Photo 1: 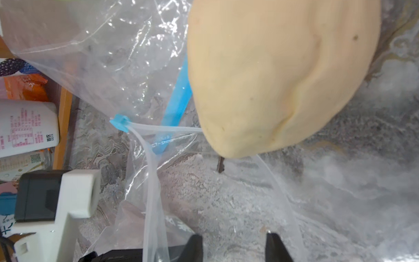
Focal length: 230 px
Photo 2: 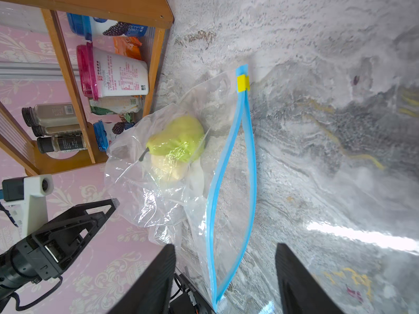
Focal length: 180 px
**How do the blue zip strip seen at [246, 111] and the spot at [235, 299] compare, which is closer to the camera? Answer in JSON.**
{"answer": "blue zip strip seen at [246, 111]"}

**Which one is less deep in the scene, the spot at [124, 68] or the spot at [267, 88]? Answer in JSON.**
{"answer": "spot at [267, 88]"}

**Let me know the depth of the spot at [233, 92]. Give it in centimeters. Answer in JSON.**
{"answer_cm": 20.6}

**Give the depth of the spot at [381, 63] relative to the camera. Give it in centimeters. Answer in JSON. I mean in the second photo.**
{"answer_cm": 9.4}

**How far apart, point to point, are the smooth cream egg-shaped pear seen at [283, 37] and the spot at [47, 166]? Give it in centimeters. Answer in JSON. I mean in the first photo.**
{"answer_cm": 52.7}

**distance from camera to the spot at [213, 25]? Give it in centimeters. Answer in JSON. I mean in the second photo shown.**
{"answer_cm": 21.1}

